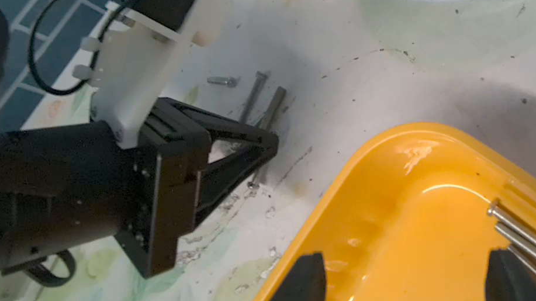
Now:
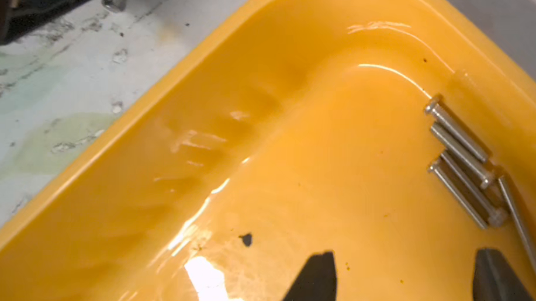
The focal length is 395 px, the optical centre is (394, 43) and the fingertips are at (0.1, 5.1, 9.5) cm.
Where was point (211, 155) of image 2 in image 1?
[340, 277]
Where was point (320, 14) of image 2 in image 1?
[396, 158]
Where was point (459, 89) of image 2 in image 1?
[510, 190]
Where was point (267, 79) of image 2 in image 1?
[369, 211]
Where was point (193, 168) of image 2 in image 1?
[329, 290]
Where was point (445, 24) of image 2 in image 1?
[473, 151]
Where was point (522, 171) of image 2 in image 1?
out of view
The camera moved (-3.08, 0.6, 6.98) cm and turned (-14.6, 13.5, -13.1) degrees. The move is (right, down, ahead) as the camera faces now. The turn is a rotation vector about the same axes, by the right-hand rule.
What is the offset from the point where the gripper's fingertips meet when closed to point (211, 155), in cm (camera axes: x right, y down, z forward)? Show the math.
In image 1: (340, 277)
Lens distortion: small, but non-square pixels can throw off triangulation
Depth: about 17.1 cm
Right of the camera: about -7.9 cm
Down from the camera: about 4.5 cm
Offset = (right, down, depth) - fingertips = (-7.9, 4.5, 17.1) - (0.1, 5.1, 9.5) = (-8.0, -0.6, 7.6) cm
Is that point where the fingertips would close? no
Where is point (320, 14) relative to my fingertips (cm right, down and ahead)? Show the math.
In image 1: (396, 158)
Lens distortion: small, but non-square pixels can throw off triangulation
Depth: about 15.6 cm
Right of the camera = (x - centre x) * depth / focal length = (320 - 394) * 15.6 / 395 = -2.9 cm
Down from the camera = (y - centre y) * depth / focal length = (14 - 43) * 15.6 / 395 = -1.1 cm
Offset = (right, down, depth) - fingertips = (-2.9, -1.1, 15.6) - (0.1, 5.1, 9.5) = (-3.0, -6.2, 6.1) cm
Is that point where the fingertips would close? no
